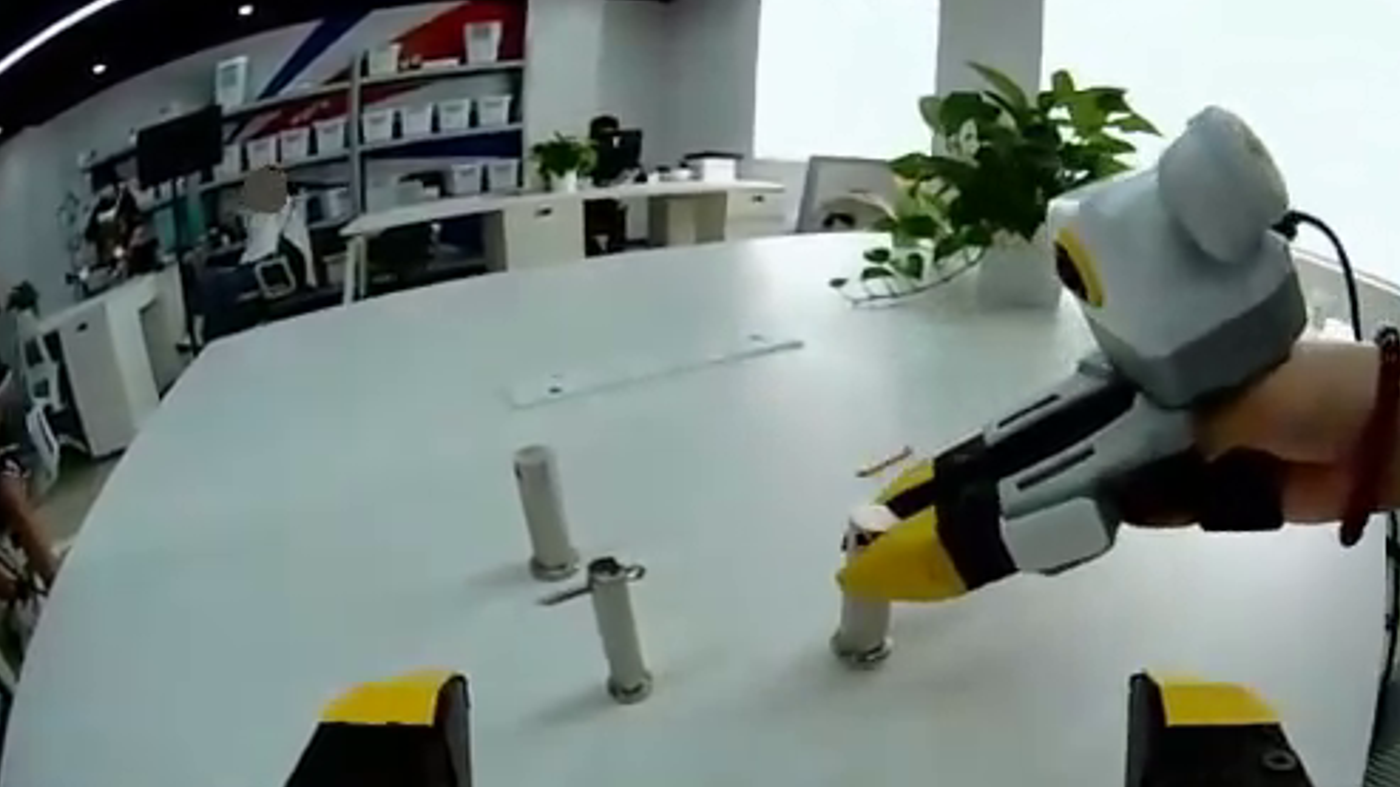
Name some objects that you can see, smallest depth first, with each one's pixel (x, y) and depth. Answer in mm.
1. green potted plant: [1003, 154]; 728 mm
2. white desk: [523, 231]; 2635 mm
3. green potted plant: [563, 163]; 3060 mm
4. white storage bin: [376, 123]; 3676 mm
5. white storage bin: [416, 120]; 3889 mm
6. white storage bin: [484, 41]; 4005 mm
7. white storage bin: [452, 115]; 4060 mm
8. white storage bin: [501, 174]; 4456 mm

